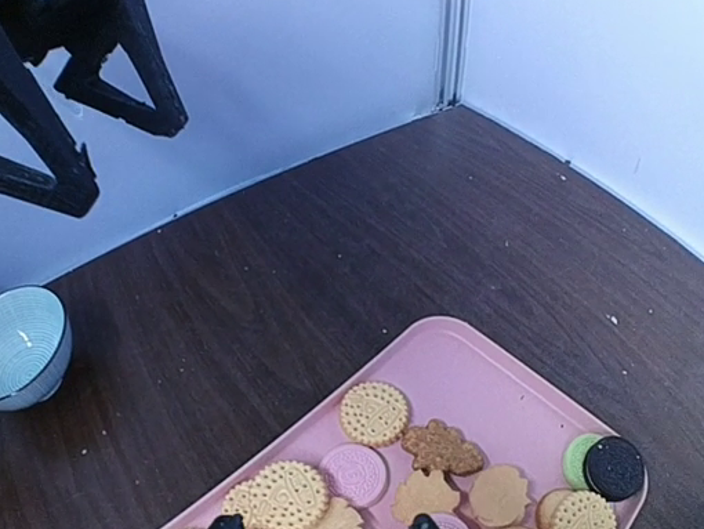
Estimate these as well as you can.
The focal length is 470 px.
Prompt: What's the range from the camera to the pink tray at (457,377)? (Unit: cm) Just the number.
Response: 33.2

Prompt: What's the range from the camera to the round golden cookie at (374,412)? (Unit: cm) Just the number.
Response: 30.9

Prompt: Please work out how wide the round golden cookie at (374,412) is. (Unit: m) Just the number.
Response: 0.046

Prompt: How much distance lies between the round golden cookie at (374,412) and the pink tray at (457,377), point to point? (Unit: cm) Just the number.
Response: 7.1

